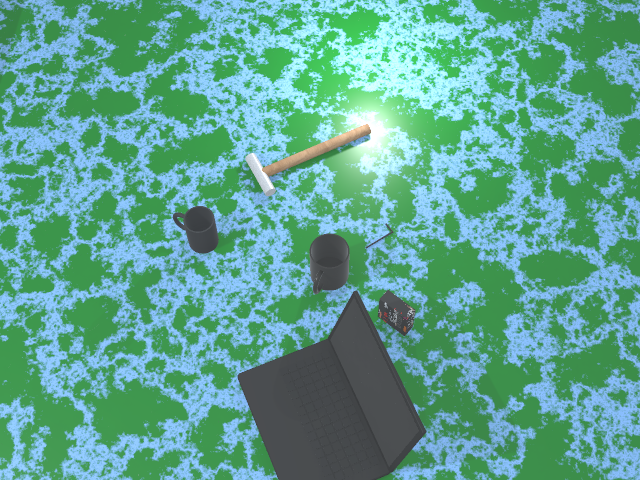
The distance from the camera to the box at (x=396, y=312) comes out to 202 cm.
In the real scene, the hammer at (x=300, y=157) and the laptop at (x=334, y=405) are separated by 60 cm, point to point.
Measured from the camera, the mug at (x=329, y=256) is 218 cm away.
